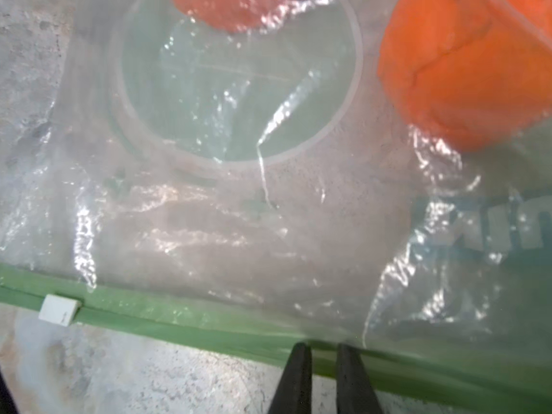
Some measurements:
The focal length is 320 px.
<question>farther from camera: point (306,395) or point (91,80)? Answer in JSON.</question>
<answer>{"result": "point (91,80)"}</answer>
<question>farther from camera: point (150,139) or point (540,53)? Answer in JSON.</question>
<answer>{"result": "point (150,139)"}</answer>
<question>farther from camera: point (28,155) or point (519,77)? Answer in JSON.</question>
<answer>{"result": "point (28,155)"}</answer>
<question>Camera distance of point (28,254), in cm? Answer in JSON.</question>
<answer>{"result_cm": 15.1}</answer>
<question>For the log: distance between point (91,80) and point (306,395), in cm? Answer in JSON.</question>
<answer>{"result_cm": 15.3}</answer>
